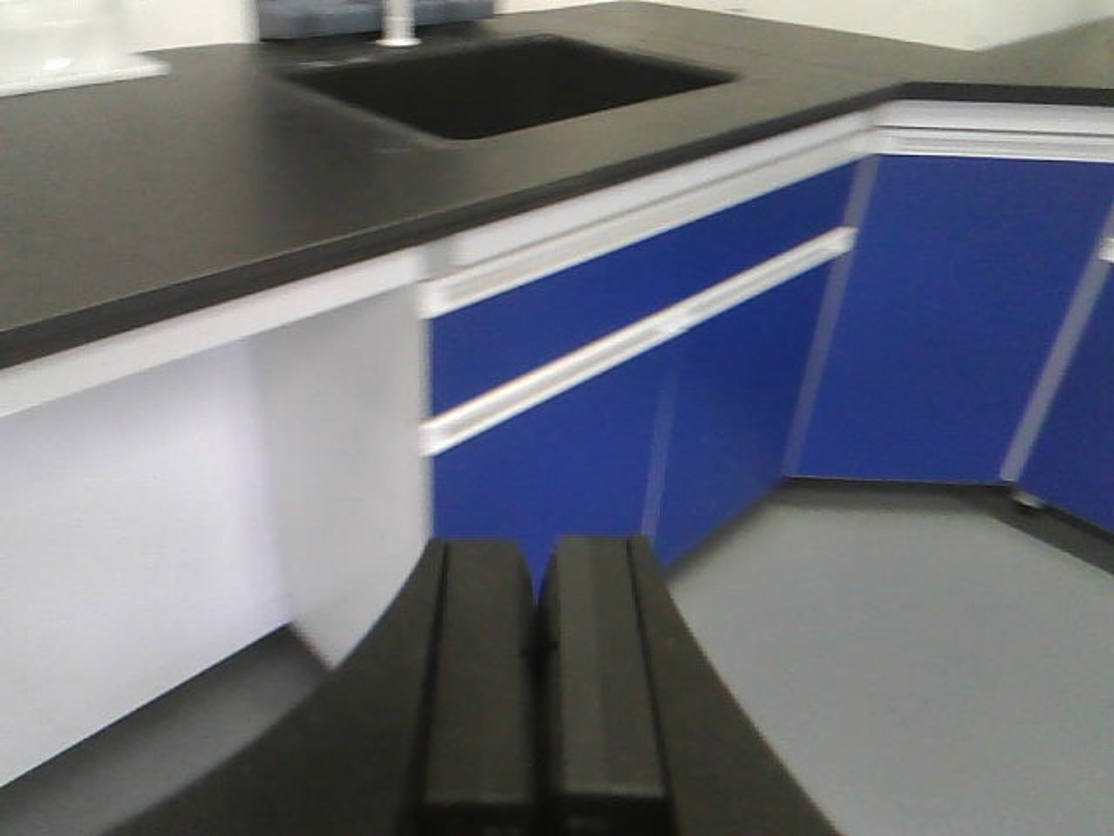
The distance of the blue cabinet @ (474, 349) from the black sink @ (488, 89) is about 25.9in.
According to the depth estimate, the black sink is 51.3in from the camera.
